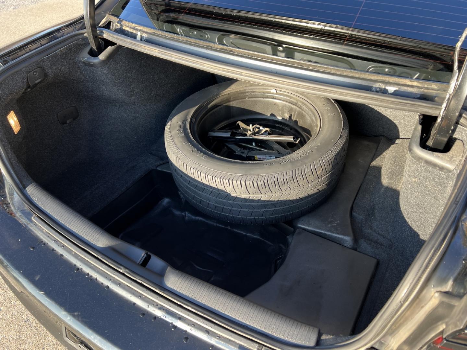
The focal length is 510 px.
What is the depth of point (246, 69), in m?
1.757
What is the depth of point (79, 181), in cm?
227.5
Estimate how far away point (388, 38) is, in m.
1.779
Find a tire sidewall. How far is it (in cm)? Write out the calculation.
Location: (252, 168)
Opposite edges: (165, 133), (341, 135)
Span in pixels = √((341 − 165)² + (135 − 133)²) = 176 px
True span ≈ 68.0 cm
Distance from the camera = focal length × true span / span in pixels = 510 × 68.0 / 176 = 197.0 cm
